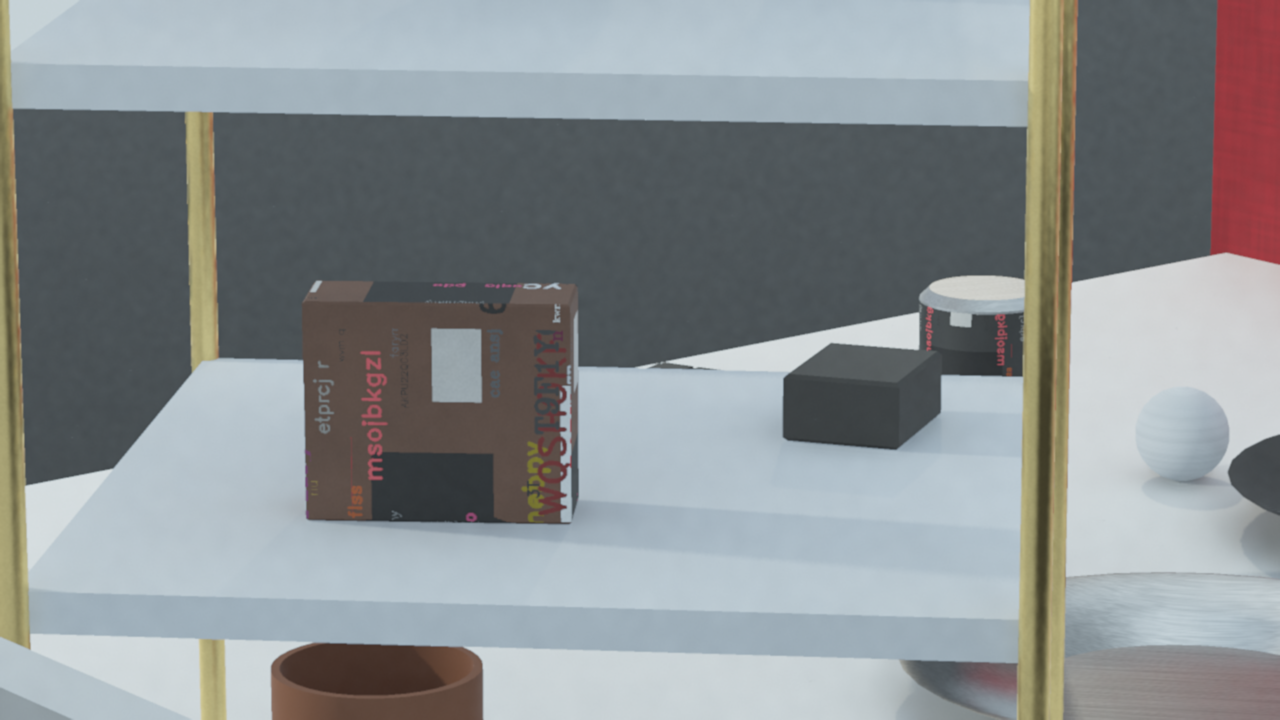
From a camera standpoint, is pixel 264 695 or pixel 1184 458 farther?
pixel 1184 458

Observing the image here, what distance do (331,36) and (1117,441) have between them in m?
0.899

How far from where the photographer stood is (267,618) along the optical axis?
1.388m

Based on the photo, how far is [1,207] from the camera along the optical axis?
1.363 meters

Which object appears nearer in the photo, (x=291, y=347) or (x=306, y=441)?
(x=306, y=441)

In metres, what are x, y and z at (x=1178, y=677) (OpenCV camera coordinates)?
(0.211, 0.124, 1.861)

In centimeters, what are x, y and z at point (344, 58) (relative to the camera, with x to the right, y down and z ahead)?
(-8.5, -8.6, 136.4)

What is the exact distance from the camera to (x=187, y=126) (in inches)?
65.11

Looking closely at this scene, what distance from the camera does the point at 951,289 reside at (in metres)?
1.941

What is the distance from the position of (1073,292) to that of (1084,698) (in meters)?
0.724

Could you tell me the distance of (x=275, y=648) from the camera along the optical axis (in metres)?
1.915

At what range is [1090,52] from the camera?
7.135 meters

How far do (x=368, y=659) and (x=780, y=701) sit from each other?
0.312 m

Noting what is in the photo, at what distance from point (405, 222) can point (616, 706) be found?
4133 millimetres

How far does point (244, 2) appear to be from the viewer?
57.49 inches

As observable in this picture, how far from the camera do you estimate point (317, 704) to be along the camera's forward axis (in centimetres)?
151.1
